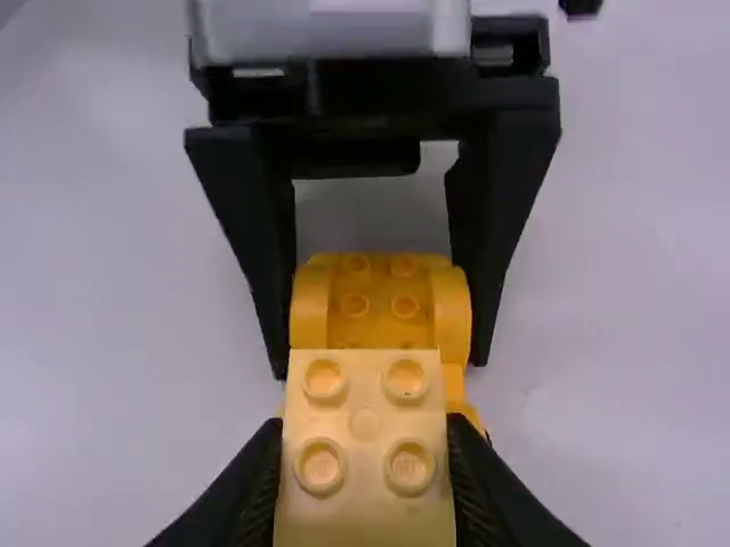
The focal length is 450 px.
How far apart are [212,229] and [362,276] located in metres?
0.086

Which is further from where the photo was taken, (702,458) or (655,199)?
(655,199)

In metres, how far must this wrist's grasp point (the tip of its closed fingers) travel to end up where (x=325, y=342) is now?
0.041

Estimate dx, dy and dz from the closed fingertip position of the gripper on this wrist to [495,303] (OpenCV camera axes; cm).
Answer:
(3.9, -2.7, 4.4)

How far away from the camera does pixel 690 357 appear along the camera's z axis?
161 mm

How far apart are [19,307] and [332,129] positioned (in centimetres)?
14.2

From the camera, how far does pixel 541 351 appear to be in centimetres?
16.2

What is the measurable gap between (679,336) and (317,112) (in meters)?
0.153

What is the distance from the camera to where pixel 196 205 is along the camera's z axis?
0.199 metres

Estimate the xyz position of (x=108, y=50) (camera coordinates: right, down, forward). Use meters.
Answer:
(-0.154, -0.137, 0.265)

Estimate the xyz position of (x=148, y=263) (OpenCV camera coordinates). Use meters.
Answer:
(-0.089, -0.006, 0.182)

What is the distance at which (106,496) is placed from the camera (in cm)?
13.6

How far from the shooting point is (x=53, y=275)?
0.179m

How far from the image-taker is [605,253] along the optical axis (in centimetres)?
18.6

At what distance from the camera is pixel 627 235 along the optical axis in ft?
0.627

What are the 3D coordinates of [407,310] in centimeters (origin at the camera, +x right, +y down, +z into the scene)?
(1.2, 1.0, 13.5)

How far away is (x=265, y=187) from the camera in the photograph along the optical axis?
12.0cm

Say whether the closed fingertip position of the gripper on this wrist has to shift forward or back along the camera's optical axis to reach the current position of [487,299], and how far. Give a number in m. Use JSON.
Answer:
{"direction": "forward", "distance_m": 0.042}

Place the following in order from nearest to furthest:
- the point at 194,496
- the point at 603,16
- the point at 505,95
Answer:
the point at 505,95
the point at 194,496
the point at 603,16

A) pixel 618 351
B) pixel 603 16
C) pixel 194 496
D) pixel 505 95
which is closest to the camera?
pixel 505 95

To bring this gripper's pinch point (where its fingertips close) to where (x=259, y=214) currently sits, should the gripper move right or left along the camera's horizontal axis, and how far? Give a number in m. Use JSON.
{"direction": "left", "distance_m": 0.030}

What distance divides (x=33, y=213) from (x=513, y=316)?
0.688 ft

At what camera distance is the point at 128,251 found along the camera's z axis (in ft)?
0.608

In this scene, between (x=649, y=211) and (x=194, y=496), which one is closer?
(x=194, y=496)

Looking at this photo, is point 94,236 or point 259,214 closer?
point 259,214

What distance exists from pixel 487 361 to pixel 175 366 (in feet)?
0.358

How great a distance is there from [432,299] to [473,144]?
1.83 inches
